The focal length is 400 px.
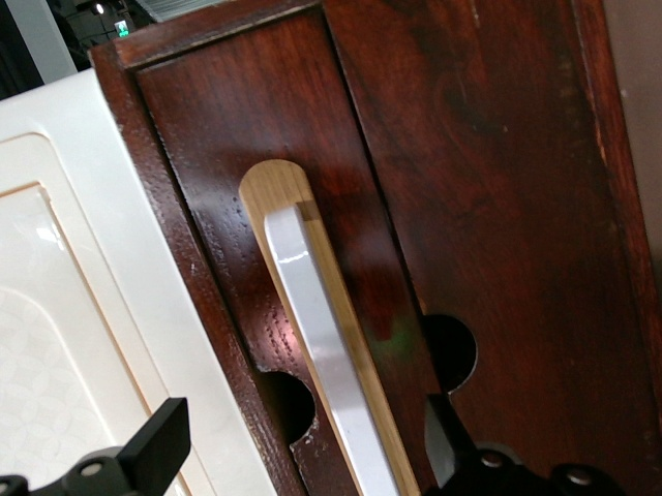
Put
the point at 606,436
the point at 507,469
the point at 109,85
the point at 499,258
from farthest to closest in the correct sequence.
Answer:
the point at 606,436 > the point at 499,258 > the point at 109,85 > the point at 507,469

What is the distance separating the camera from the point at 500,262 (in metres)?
0.185

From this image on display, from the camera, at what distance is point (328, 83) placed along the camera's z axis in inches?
6.59

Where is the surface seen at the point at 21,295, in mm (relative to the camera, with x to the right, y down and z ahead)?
(-140, 18, 179)

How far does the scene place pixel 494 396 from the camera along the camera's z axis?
0.646 feet

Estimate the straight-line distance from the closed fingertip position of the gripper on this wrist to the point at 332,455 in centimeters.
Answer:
6.3

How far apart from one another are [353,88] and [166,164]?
0.282 ft

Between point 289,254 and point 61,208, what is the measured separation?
0.349 ft

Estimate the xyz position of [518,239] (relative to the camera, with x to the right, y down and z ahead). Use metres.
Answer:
(0.085, -0.007, 0.183)

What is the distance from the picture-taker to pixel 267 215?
6.22 inches

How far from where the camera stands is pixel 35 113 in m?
0.165

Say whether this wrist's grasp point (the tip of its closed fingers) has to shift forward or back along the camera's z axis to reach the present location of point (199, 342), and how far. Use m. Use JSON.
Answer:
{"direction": "forward", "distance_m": 0.024}

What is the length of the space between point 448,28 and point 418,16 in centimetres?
1.4

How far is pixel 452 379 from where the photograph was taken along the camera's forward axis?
0.637ft

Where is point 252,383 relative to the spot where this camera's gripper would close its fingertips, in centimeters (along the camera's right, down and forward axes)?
(-2.7, 1.0, 2.7)

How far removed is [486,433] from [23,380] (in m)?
0.225

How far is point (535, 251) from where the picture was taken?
0.185 meters

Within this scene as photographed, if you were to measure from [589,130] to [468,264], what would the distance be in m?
0.079

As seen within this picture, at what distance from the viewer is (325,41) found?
164 millimetres

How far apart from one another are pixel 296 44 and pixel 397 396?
16.5cm

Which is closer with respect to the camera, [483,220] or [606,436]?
[483,220]

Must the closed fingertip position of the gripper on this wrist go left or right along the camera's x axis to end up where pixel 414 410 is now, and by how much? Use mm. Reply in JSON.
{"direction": "right", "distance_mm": 52}

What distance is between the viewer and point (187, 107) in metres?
0.166

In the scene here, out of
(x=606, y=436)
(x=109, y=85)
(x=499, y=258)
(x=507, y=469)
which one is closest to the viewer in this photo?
(x=507, y=469)

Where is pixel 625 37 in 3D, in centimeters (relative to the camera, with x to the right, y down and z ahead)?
(11.9, -8.9, 16.4)

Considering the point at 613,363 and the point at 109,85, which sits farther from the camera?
the point at 613,363
